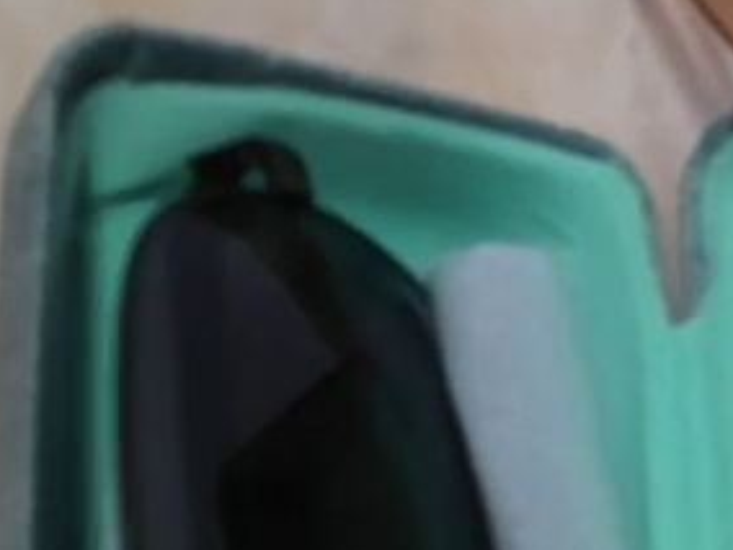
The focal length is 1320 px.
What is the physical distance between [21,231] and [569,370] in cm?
5.1

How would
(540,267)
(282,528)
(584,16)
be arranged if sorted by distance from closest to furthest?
(282,528)
(540,267)
(584,16)

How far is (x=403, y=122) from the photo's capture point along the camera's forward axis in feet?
0.421

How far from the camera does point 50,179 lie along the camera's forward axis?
11.2 centimetres

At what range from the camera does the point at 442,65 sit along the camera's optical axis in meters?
0.152

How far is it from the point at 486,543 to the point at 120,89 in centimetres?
5.2

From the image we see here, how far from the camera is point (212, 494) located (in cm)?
10.4

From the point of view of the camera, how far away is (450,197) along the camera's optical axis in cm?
13.3

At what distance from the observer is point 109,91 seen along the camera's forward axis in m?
0.117

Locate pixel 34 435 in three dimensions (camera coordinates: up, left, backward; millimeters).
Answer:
(-13, 27, -107)

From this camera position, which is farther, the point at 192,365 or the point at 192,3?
the point at 192,3

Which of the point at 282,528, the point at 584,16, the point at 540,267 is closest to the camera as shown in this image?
the point at 282,528

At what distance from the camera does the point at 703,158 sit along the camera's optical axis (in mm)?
135

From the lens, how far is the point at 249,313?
0.361ft

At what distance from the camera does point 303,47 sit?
0.143 meters

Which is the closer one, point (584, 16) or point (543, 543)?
point (543, 543)

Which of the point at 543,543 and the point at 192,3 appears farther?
the point at 192,3

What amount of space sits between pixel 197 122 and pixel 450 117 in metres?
0.026

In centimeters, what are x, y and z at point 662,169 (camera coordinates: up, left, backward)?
(1.4, -3.8, -16.5)

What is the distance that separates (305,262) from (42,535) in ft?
0.105

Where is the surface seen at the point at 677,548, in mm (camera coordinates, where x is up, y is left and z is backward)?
(-27, -30, -124)
